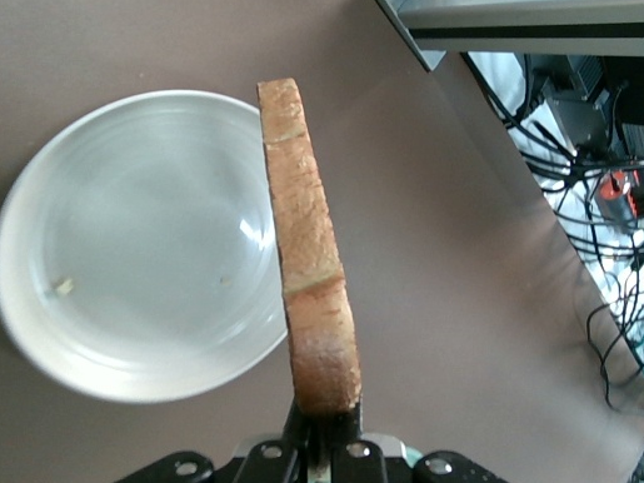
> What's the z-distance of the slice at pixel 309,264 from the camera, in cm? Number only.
13.4
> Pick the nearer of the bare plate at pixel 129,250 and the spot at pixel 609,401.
bare plate at pixel 129,250
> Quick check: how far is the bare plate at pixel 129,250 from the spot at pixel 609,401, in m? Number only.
0.911
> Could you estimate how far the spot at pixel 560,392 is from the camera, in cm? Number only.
73.1
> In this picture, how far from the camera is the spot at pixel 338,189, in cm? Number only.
38.0
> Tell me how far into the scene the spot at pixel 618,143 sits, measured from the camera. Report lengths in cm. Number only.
49.4
